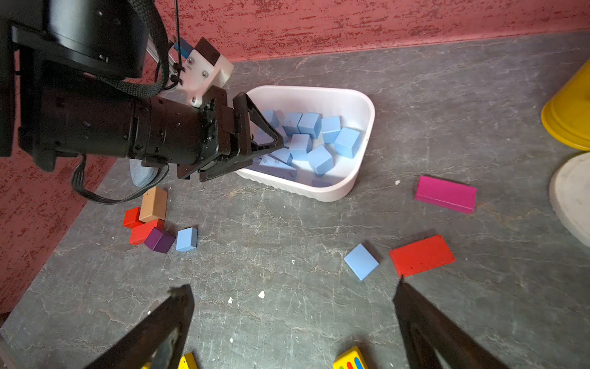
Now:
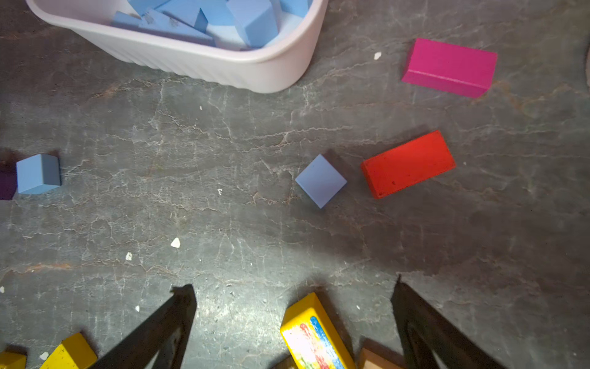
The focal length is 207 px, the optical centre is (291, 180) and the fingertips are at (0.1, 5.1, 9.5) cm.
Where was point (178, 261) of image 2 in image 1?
[262, 308]
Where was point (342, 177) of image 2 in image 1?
[375, 260]
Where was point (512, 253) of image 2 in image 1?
[515, 336]
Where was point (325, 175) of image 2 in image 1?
[364, 258]
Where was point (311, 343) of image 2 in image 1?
out of view
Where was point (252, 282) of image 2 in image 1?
[311, 331]
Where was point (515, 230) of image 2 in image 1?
[515, 317]
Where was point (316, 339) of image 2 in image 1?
out of view
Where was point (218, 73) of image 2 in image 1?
[300, 192]
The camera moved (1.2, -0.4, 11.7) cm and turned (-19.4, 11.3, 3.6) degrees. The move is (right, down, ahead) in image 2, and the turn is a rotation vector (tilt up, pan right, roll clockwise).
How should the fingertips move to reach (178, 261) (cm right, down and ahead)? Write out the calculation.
Match in image 1: (262, 308)
Lens distortion: small
With the camera's turn undone = (262, 308) rotated by (19.4, -11.3, -3.6) degrees = (231, 231)
Shift in x = 231 - 178 = 53 px
Pixels from centre = 231 - 291 = -60 px
Depth = (focal length * move right - pixels from centre * move ahead) / shift = (207 * 1.2 - (-60) * 11.7) / 53 = (248.4 - (-702)) / 53 = 950.4 / 53 = 17.9 cm
Right of the camera ≈ -9.8 cm
Down from the camera ≈ 6.5 cm
From the fingertips = (right, down, depth) - fingertips = (-9.8, 6.5, 17.9) - (0.1, 5.1, 9.5) = (-9.9, 1.4, 8.4) cm
Would closing now pinch that exact spot? no
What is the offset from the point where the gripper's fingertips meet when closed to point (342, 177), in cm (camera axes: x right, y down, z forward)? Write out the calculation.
Match in image 1: (375, 260)
Lens distortion: small
With the camera's turn undone = (375, 260) rotated by (19.4, -11.3, -3.6) degrees = (329, 180)
Shift in x = 329 - 342 = -13 px
Pixels from centre = 329 - 291 = 38 px
Depth = (focal length * move right - pixels from centre * move ahead) / shift = (207 * 1.2 - 38 * 11.7) / (-13) = (248.4 - 444.6) / (-13) = -196.2 / (-13) = 15.1 cm
Right of the camera = (x - centre x) * depth / focal length = (342 - 291) * 15.1 / 207 = 3.7 cm
Down from the camera = (y - centre y) * depth / focal length = (177 - 180) * 15.1 / 207 = -0.2 cm
From the fingertips = (right, down, depth) - fingertips = (3.7, -0.2, 15.1) - (0.1, 5.1, 9.5) = (3.6, -5.3, 5.6) cm
Would closing now pinch that exact spot? no
